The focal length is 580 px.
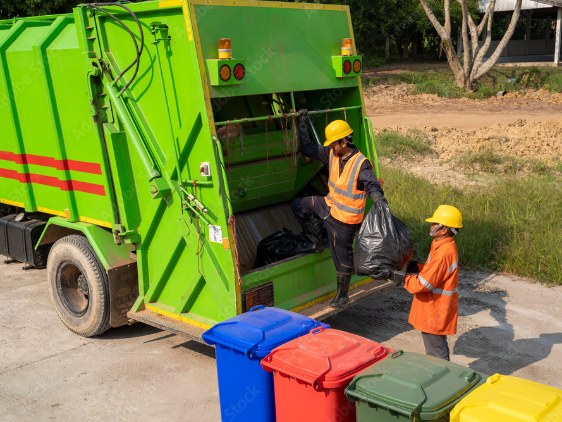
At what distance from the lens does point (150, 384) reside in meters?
4.51

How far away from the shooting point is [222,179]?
4.17 meters

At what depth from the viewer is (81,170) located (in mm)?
5039

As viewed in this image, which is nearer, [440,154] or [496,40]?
[440,154]

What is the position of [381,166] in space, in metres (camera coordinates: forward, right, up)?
(11.41, 1.96, 0.86)

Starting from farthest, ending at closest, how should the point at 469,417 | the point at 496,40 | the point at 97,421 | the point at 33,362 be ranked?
the point at 496,40
the point at 33,362
the point at 97,421
the point at 469,417

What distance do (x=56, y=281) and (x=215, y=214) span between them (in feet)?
6.95

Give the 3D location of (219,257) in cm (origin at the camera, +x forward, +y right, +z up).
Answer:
(431, -46, -35)

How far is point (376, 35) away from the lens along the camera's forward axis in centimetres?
2704

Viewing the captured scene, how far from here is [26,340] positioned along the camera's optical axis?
5295 millimetres

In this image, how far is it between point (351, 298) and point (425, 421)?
2423 millimetres

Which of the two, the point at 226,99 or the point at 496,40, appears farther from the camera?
the point at 496,40

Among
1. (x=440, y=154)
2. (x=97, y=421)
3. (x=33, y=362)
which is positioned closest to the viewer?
(x=97, y=421)

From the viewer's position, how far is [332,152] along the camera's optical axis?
5.02m

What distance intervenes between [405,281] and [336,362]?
1.27 meters

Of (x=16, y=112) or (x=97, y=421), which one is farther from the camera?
(x=16, y=112)

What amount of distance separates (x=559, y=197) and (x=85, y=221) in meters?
6.24

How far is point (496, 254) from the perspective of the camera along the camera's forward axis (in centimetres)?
691

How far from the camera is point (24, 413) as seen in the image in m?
4.16

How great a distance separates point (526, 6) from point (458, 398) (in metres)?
28.2

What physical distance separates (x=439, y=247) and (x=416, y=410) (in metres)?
1.59

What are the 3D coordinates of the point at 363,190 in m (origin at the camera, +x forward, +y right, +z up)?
(4.81, 0.68, 0.17)

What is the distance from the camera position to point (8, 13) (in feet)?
45.7
